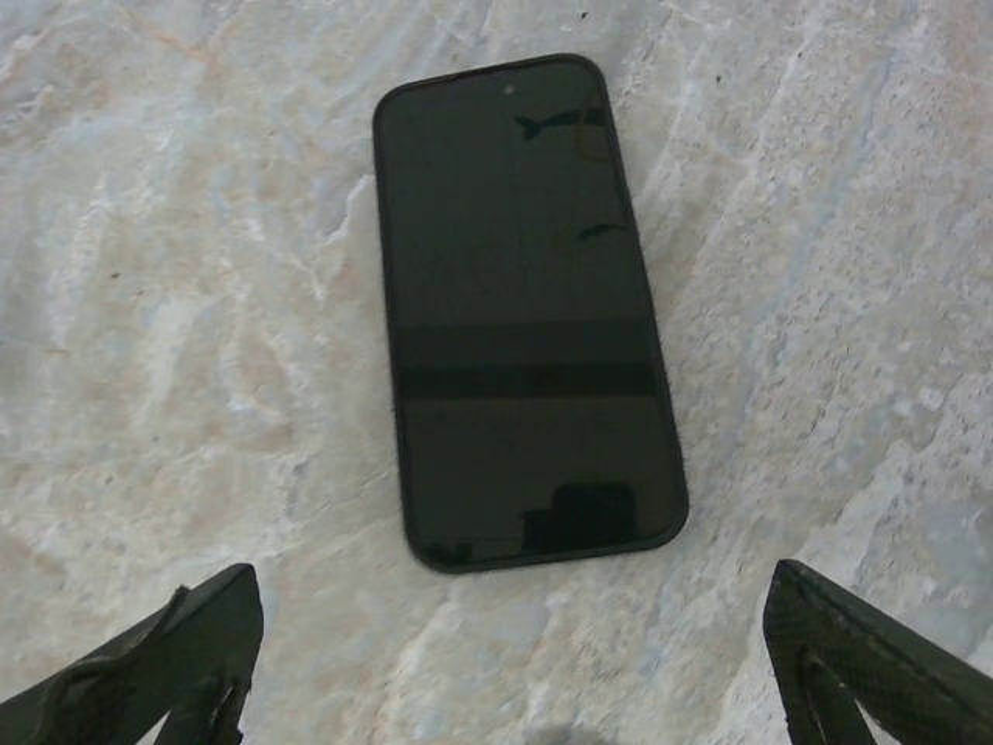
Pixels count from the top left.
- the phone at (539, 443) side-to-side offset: Right: 0.3 in.
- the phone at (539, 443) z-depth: 6.3 in.
